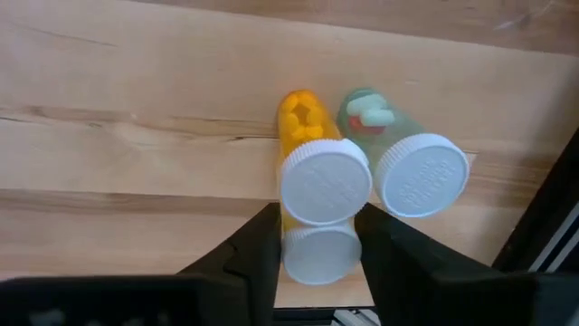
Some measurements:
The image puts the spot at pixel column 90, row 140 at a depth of 0.132 m.
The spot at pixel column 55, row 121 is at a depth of 0.126 m.
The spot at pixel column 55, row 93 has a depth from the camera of 0.120 m.
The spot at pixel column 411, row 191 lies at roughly 0.088 m from the camera.
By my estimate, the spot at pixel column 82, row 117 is 0.126 m from the camera.
